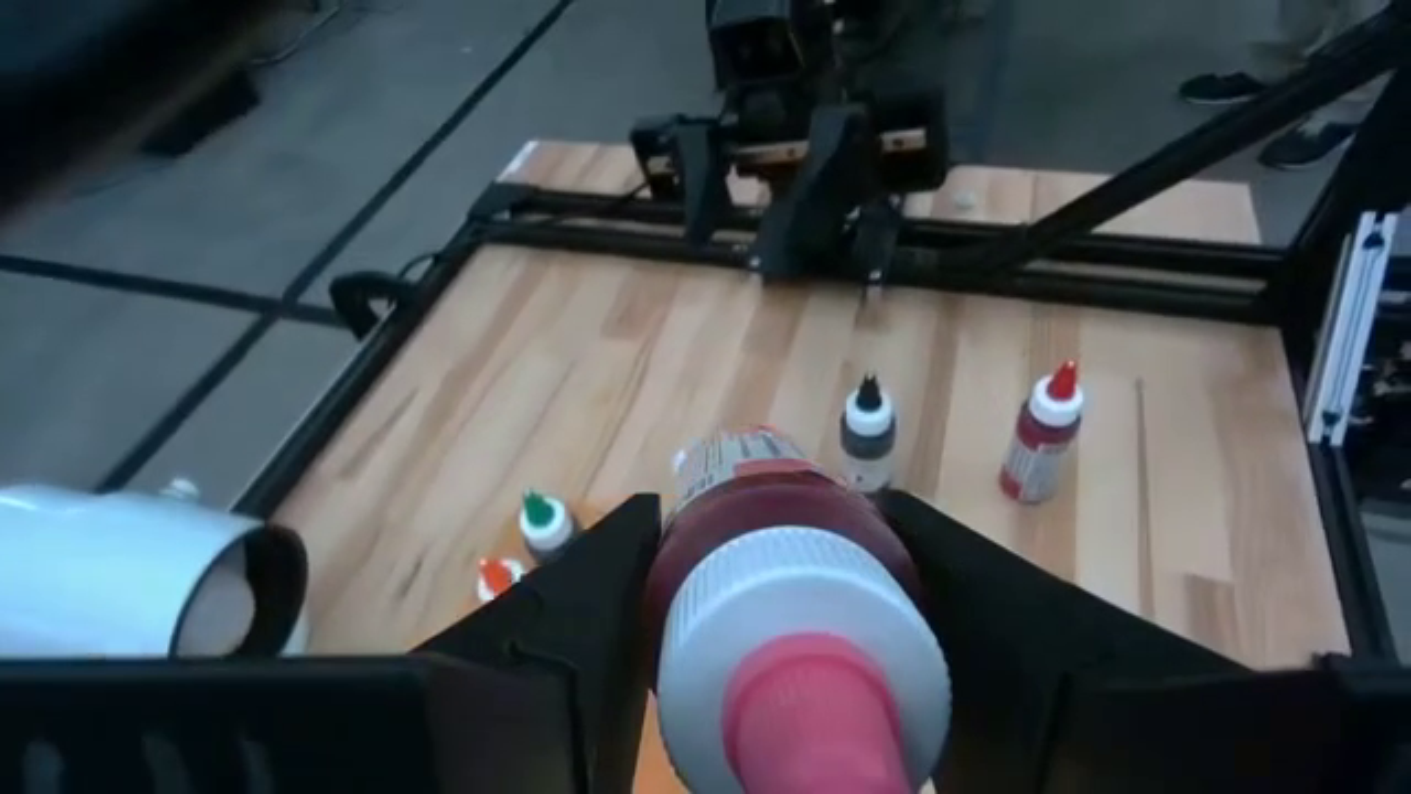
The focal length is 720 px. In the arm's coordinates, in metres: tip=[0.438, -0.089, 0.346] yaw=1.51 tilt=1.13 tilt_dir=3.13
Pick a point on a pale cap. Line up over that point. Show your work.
Pale cap: pixel (799, 664)
Where the gripper would land: (776, 528)
Offset right in the image ~ 0.001 m
Offset up in the image ~ -0.036 m
Image right, in the arm's axes = (cos(yaw), sin(yaw)) = (cos(1.51), sin(1.51)) = (0.061, 0.998)
Image up, in the arm's axes = (-sin(yaw), cos(yaw)) = (-0.998, 0.061)
Move = offset right * image right + offset up * image up = 0.001 * (0.061, 0.998) + (-0.036) * (-0.998, 0.061) = (0.036, -0.001) m
Goal = tip + move = (0.438, -0.089) + (0.036, -0.001) = (0.474, -0.090) m
Length of the move = sqrt(0.036**2 + (-0.001)**2) = 0.036 m
Lined up to begin with (within 0.02 m)? 0.036 >= 0.02, so no
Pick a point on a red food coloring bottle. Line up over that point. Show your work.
Red food coloring bottle: pixel (777, 578)
Where the gripper would land: (776, 528)
Offset right in the image ~ 0.000 m
Offset up in the image ~ -0.028 m
Image right, in the arm's axes = (cos(yaw), sin(yaw)) = (cos(1.51), sin(1.51)) = (0.061, 0.998)
Image up, in the arm's axes = (-sin(yaw), cos(yaw)) = (-0.998, 0.061)
Move = offset right * image right + offset up * image up = 0.000 * (0.061, 0.998) + (-0.028) * (-0.998, 0.061) = (0.028, -0.002) m
Goal = tip + move = (0.438, -0.089) + (0.028, -0.002) = (0.466, -0.091) m
Length of the move = sqrt(0.028**2 + (-0.002)**2) = 0.028 m
Lined up to begin with (within 0.02 m)? 0.028 >= 0.02, so no
